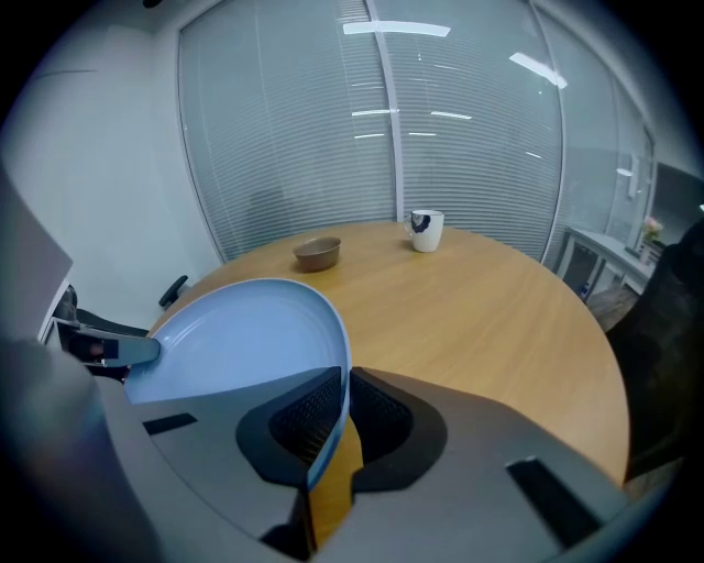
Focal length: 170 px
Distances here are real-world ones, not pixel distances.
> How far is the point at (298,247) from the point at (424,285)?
29 centimeters
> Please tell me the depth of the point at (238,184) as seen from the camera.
67 centimeters
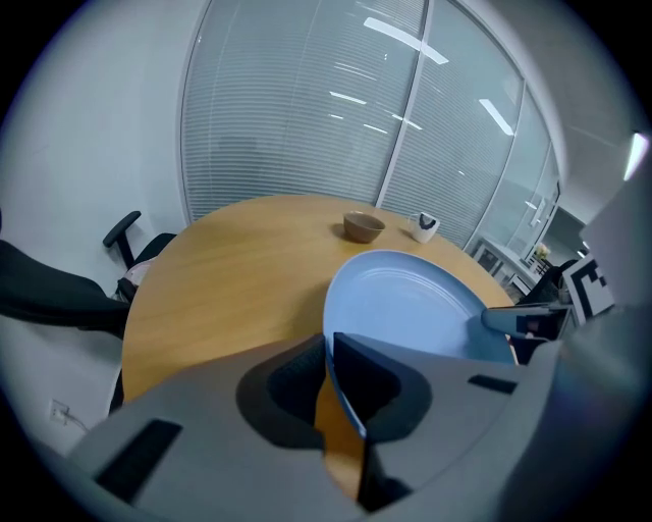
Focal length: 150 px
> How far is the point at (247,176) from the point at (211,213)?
40 centimeters
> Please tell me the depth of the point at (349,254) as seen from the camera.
32 centimeters
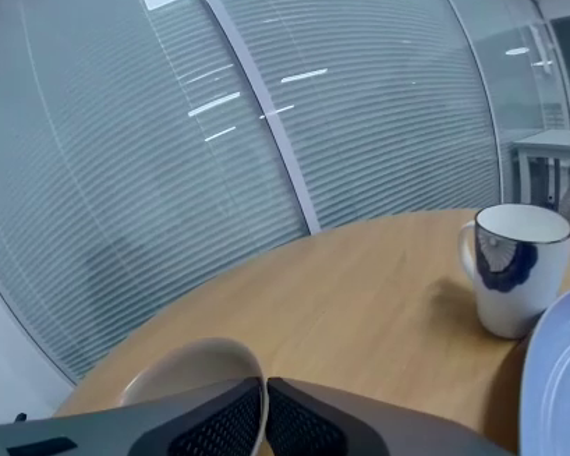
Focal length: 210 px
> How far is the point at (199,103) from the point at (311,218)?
41 centimeters
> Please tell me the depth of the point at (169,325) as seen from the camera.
35 centimeters
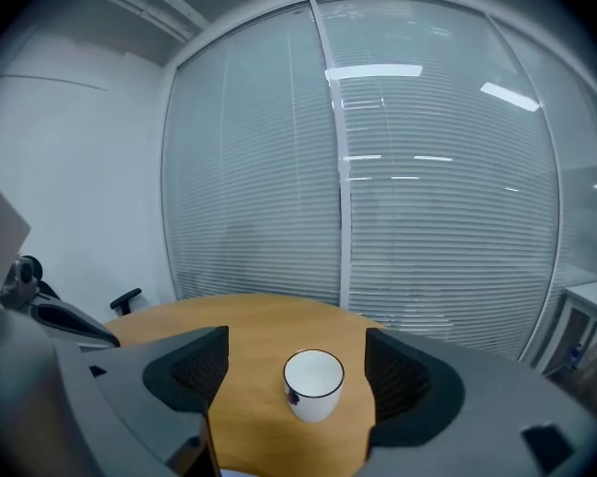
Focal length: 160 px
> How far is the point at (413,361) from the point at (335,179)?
54 centimeters
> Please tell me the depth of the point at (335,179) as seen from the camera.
52 centimeters
